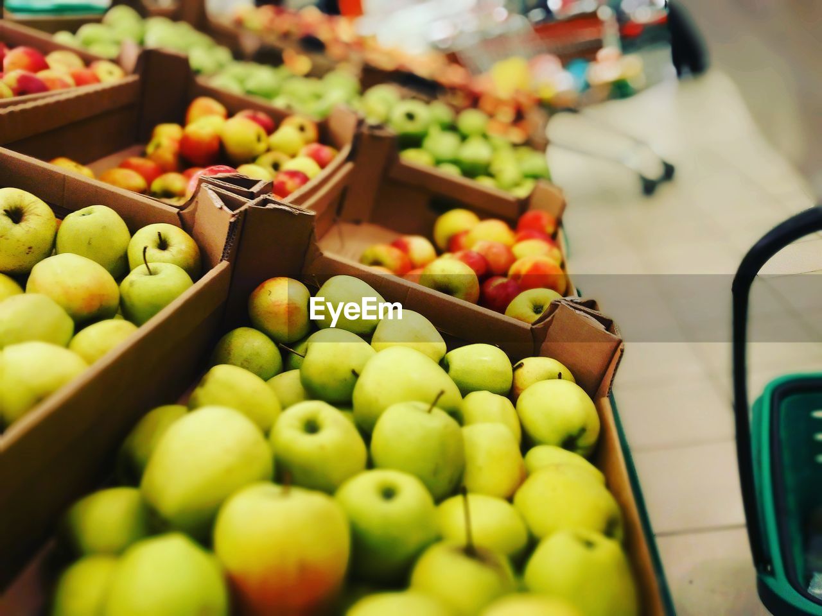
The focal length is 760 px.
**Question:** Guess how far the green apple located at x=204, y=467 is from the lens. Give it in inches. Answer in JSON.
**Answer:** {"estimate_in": 17.5}

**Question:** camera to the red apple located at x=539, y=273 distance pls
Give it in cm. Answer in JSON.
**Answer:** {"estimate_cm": 75.5}

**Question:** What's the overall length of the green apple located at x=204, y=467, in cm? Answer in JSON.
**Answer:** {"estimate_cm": 7.8}

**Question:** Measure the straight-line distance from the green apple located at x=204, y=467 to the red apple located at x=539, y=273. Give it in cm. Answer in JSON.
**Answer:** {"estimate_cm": 41.7}

